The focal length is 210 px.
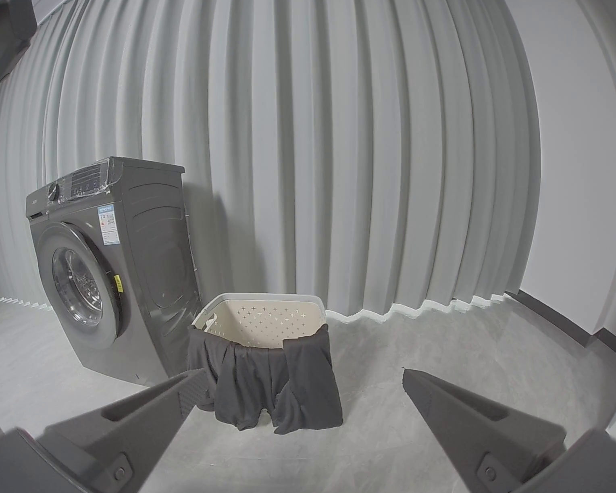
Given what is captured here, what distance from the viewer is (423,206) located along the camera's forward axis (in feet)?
3.452

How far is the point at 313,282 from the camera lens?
3.534ft

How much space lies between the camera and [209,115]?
0.914 metres

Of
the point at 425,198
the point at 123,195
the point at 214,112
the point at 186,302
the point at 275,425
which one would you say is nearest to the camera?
the point at 123,195

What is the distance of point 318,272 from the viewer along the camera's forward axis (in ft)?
3.524

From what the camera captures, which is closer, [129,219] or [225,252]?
[129,219]

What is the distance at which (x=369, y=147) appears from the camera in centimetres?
97.0

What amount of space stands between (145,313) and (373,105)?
51.63 inches

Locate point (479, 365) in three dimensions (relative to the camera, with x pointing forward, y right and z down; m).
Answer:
(0.708, 0.795, 0.523)

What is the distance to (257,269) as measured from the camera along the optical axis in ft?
3.656

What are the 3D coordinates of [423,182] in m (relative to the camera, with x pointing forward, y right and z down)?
(1.027, 0.611, -0.349)

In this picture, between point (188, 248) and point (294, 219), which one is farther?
point (294, 219)

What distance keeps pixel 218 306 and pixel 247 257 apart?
1.367 ft

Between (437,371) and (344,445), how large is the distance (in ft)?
1.710

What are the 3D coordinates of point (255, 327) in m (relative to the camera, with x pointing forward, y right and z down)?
(0.743, -0.197, 0.305)

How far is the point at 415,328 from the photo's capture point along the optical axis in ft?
3.392

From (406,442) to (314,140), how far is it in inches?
47.52

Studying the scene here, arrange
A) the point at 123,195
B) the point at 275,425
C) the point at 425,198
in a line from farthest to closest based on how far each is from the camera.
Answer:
the point at 425,198 → the point at 275,425 → the point at 123,195

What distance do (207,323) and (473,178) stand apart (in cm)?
146.7

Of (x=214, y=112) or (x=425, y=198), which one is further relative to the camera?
(x=425, y=198)

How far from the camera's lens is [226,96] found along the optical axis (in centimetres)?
83.1

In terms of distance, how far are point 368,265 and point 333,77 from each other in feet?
3.304

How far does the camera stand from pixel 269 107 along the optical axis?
34.47 inches
